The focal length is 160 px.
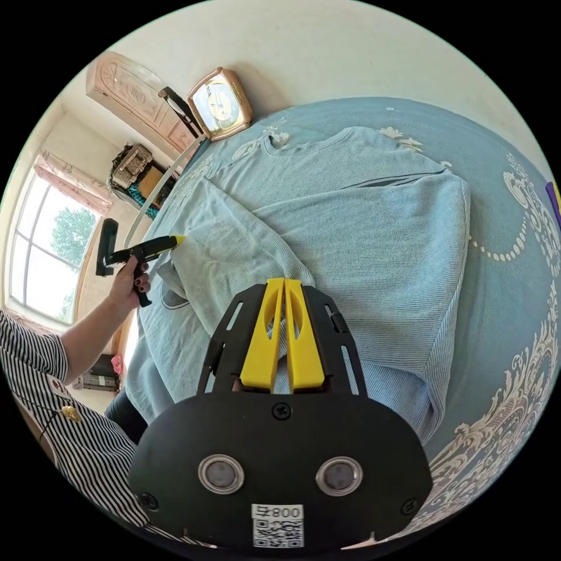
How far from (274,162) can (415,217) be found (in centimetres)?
33.1

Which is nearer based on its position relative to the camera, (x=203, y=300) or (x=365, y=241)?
(x=365, y=241)

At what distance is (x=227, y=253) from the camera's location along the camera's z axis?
11.13 inches

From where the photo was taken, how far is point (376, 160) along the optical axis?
0.684 ft

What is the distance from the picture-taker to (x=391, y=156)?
0.194m

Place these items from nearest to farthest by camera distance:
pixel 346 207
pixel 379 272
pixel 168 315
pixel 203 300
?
pixel 379 272, pixel 346 207, pixel 203 300, pixel 168 315

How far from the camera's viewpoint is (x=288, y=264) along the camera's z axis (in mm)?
210

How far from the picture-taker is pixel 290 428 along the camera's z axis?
39mm

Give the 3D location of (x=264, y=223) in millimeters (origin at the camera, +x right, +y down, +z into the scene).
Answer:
(-26, -101, 264)

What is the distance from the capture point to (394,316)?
13.8 centimetres

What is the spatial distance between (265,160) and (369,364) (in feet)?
1.536

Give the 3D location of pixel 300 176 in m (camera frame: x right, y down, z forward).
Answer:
(0.039, -0.208, 0.276)

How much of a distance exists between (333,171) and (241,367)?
1.039 ft

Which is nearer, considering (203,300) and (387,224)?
(387,224)

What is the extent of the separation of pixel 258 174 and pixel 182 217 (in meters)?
0.291

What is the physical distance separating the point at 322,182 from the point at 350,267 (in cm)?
16.8

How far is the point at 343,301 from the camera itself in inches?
6.88

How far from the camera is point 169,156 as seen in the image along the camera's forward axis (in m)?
1.306

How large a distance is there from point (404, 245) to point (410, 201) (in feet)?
0.228

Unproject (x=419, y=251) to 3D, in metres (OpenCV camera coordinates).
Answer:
(0.161, -0.037, 0.146)

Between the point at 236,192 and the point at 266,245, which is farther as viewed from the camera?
the point at 236,192

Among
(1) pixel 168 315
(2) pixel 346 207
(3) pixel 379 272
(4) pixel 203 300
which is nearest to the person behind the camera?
(3) pixel 379 272

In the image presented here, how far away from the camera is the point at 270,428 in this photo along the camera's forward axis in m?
0.039
